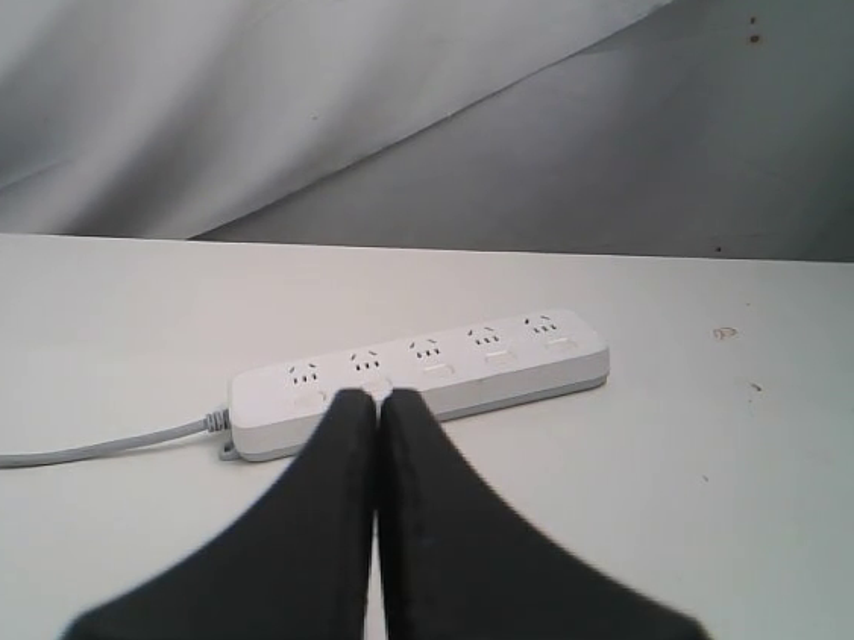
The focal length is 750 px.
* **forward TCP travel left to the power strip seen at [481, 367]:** 31.3 centimeters.
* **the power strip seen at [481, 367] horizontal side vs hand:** Right.
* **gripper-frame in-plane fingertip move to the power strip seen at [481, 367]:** Right 7.3 centimeters, down 14.4 centimeters.
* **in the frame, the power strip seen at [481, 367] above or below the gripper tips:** Above.
